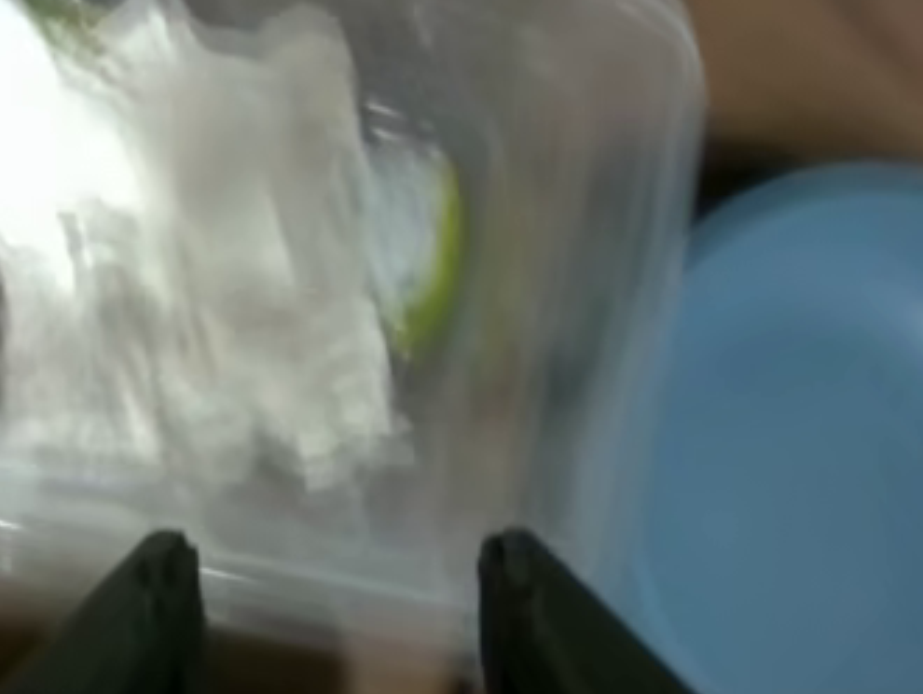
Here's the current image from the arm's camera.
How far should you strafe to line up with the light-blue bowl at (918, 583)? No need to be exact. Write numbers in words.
nineteen centimetres right

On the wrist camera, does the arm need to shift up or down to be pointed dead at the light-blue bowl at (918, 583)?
down

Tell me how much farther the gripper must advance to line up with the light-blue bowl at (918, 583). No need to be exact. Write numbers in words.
fourteen centimetres

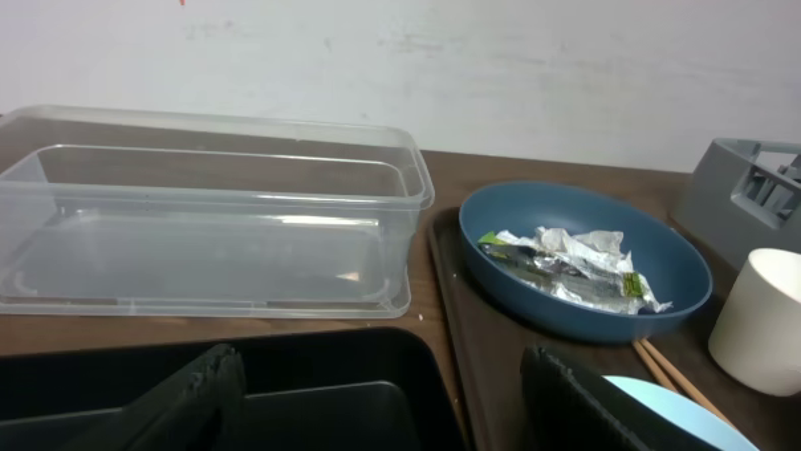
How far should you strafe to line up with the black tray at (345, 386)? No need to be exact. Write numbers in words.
two centimetres left

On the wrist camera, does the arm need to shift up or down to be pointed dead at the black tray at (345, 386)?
down

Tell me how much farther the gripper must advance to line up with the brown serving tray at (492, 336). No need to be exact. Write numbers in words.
eighteen centimetres

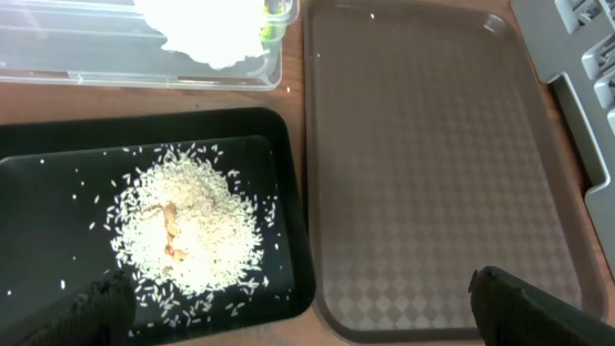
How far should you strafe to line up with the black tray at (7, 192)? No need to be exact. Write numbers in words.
twenty-five centimetres left

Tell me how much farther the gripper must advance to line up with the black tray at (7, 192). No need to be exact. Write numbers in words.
nineteen centimetres

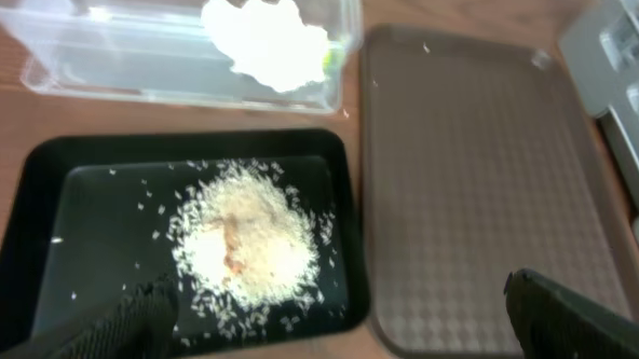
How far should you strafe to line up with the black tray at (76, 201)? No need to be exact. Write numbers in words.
twenty-four centimetres left

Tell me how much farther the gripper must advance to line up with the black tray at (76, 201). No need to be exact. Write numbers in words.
nineteen centimetres

